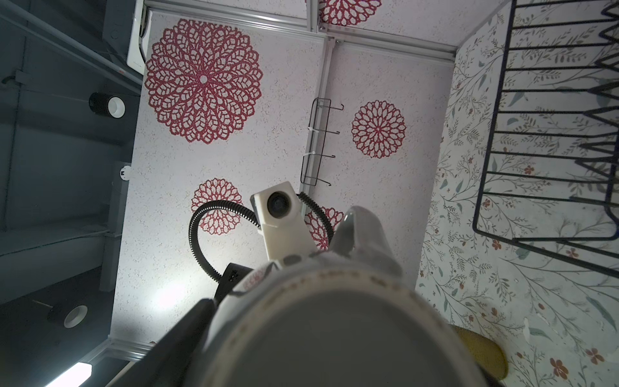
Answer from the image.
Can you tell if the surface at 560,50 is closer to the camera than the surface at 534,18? Yep.
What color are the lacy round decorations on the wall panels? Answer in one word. Red
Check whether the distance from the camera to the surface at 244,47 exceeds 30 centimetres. Yep.
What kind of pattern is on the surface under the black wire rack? Flowers and leaves
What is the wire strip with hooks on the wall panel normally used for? Hanging things up
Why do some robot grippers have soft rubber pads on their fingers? The pads add grip and help avoid damaging the things being held.
